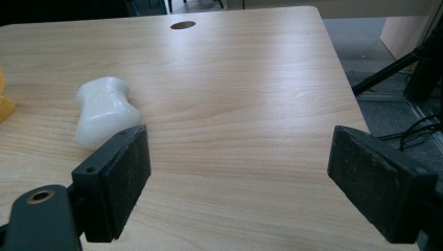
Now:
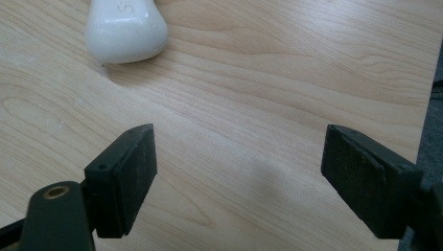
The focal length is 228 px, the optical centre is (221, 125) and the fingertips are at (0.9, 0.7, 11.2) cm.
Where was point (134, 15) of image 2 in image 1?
[113, 108]
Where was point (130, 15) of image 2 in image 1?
[109, 109]
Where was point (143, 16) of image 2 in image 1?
[120, 107]
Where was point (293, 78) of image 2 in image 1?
[247, 121]
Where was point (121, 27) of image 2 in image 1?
[104, 119]
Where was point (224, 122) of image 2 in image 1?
[200, 165]
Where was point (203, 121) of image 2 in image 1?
[182, 170]
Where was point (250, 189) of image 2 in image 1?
[240, 210]
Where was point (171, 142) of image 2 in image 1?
[156, 194]
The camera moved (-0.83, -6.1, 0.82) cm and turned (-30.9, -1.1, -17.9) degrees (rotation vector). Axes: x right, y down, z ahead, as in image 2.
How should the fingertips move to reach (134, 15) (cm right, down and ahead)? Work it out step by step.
Same point in image 1: (113, 108)
Lens distortion: small
With the camera's turn undone = (113, 108) rotated by (30.9, 1.1, 17.9) degrees = (126, -78)
Shift in y = -78 − 15 = -93 px
Pixels from centre = -78 − 125 = -203 px
Depth = (focal length × move down − pixels from centre × move ahead) / shift = (228 × (-6.1) − (-203) × 0.82) / (-93) = (-1390.8 − (-166.46)) / (-93) = -1224.34 / (-93) = 13.2 cm
Right of the camera = (x − centre x) × depth / focal length = (134 − 221) × 13.2 / 228 = -5.0 cm
Down from the camera = (y − centre y) × depth / focal length = (15 − 125) × 13.2 / 228 = -6.4 cm
Offset = (right, down, depth) − fingertips = (-5.0, -6.4, 13.2) − (0.9, 0.7, 11.2) = (-5.9, -7.1, 2.0) cm
Between the fingers? no
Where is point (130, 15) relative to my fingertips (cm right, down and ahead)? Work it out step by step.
Same point in image 1: (109, 109)
Lens distortion: small
With the camera's turn undone = (109, 109) rotated by (30.9, 1.1, 17.9) degrees = (121, -78)
Shift in y = -78 − 15 = -93 px
Pixels from centre = -78 − 125 = -203 px
Depth = (focal length × move down − pixels from centre × move ahead) / shift = (228 × (-6.1) − (-203) × 0.82) / (-93) = (-1390.8 − (-166.46)) / (-93) = -1224.34 / (-93) = 13.2 cm
Right of the camera = (x − centre x) × depth / focal length = (130 − 221) × 13.2 / 228 = -5.3 cm
Down from the camera = (y − centre y) × depth / focal length = (15 − 125) × 13.2 / 228 = -6.4 cm
Offset = (right, down, depth) − fingertips = (-5.3, -6.4, 13.2) − (0.9, 0.7, 11.2) = (-6.2, -7.1, 2.0) cm
Between the fingers? no
